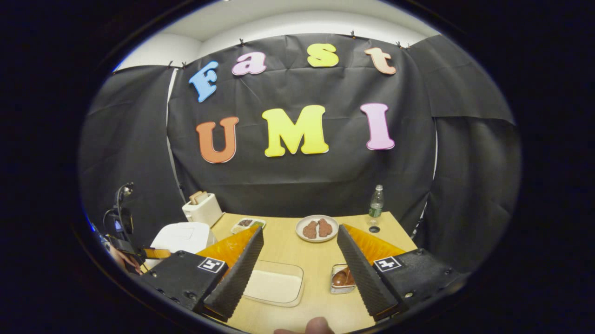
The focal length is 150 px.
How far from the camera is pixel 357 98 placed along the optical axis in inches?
29.94

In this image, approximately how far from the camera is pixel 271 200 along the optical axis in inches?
34.77

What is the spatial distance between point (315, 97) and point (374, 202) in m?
0.721

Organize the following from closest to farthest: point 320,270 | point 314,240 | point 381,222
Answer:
1. point 320,270
2. point 314,240
3. point 381,222

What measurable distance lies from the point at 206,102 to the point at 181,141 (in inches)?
13.56

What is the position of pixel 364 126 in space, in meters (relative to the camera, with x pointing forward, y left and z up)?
(0.777, -0.383, 0.293)

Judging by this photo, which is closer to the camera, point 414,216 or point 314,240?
point 314,240

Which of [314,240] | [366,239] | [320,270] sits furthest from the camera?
[314,240]

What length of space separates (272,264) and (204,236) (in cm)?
26.4

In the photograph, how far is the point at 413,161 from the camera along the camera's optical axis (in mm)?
752

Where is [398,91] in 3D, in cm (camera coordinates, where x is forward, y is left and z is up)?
(69.4, -67.3, 60.7)

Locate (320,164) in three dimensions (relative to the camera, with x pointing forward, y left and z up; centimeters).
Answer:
(83.3, -12.2, 3.6)

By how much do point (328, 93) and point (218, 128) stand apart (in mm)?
724

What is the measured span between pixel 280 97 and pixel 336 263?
97.8 centimetres

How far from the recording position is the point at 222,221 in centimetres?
75.1

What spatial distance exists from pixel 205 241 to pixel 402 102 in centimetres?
127.5

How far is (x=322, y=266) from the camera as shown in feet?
1.398

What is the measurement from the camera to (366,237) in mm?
107

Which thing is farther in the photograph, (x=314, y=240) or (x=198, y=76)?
(x=198, y=76)

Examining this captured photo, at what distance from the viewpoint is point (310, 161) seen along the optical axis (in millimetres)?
836

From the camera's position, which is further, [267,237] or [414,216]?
[414,216]

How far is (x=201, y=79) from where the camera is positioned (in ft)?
2.272

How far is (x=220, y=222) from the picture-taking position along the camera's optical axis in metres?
0.740
